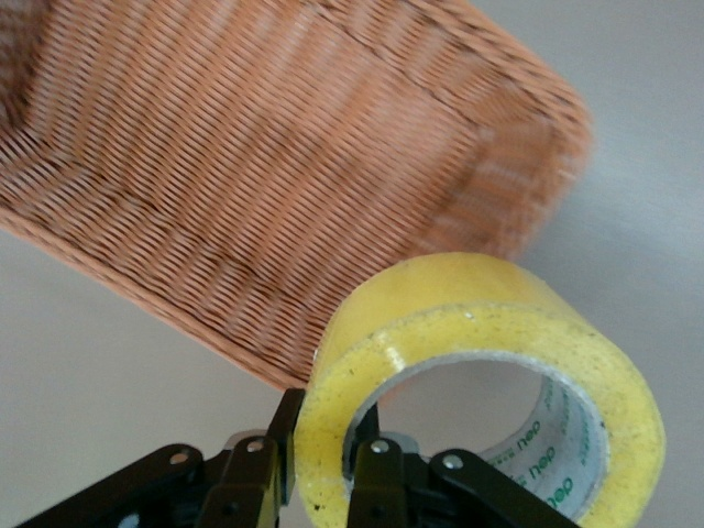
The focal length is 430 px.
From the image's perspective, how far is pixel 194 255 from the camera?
307 mm

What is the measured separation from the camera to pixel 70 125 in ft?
0.948

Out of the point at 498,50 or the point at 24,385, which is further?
the point at 24,385

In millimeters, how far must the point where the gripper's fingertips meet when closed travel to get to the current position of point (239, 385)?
234

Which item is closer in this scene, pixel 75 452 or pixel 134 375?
pixel 134 375

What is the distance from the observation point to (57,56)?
273 millimetres

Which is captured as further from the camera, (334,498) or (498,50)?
(498,50)

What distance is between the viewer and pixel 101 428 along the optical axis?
406 millimetres

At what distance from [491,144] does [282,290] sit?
0.594 feet

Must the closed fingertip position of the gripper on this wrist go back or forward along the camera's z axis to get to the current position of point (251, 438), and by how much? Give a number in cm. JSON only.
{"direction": "back", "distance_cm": 4.3}

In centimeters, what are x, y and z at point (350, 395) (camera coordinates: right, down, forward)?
(-0.2, 3.7, 12.5)

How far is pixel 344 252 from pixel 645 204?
211 millimetres

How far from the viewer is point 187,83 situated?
0.899 ft

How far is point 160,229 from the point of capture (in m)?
0.303

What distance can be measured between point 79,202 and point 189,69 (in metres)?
0.116

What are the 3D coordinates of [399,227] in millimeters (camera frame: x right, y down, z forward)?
(31, -29, 299)

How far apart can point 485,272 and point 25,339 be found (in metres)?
0.409

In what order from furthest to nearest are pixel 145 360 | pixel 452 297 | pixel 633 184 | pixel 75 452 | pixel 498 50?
pixel 75 452 > pixel 145 360 > pixel 633 184 > pixel 498 50 > pixel 452 297

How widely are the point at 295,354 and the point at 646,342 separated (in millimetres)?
273

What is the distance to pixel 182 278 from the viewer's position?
0.961 ft

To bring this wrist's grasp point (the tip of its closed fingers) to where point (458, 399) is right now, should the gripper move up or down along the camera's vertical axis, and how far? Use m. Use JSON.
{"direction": "down", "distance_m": 0.050}

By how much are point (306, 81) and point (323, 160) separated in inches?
1.95

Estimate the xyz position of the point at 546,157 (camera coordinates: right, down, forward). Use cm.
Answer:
(10.2, -6.0, 22.8)

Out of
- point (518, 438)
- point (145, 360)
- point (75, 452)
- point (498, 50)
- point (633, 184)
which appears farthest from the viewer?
point (75, 452)

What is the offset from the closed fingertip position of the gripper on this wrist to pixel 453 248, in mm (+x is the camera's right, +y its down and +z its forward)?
(72, -75, 105)

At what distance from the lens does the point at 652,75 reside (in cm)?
26.2

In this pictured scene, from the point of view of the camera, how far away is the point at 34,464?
43.1cm
